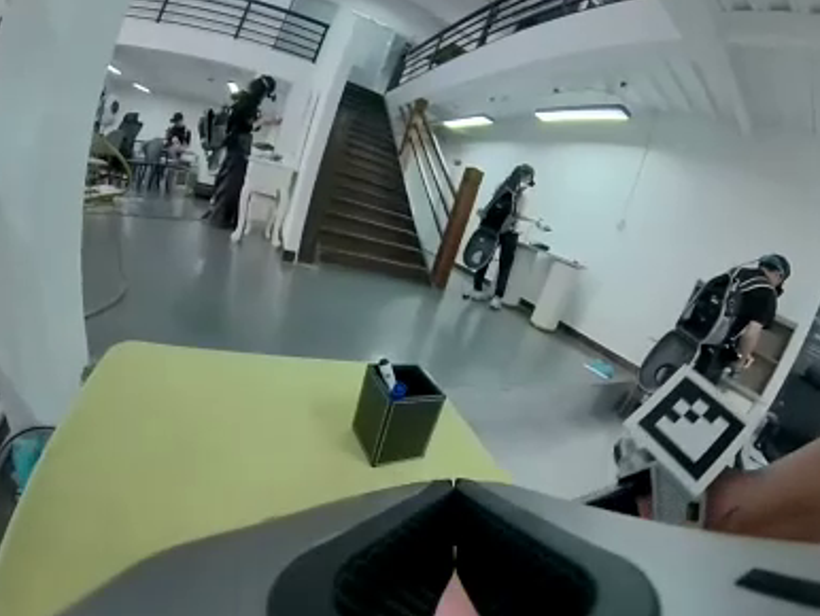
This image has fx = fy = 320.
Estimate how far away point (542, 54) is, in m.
2.29
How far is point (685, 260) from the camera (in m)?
2.46
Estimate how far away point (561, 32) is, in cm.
207.8
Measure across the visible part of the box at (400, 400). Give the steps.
True span ~ 14.6 cm
Edge pixels: (385, 463), (409, 364)
Span in pixels = sqrt((409 - 385)**2 + (463 - 364)**2) = 102 px
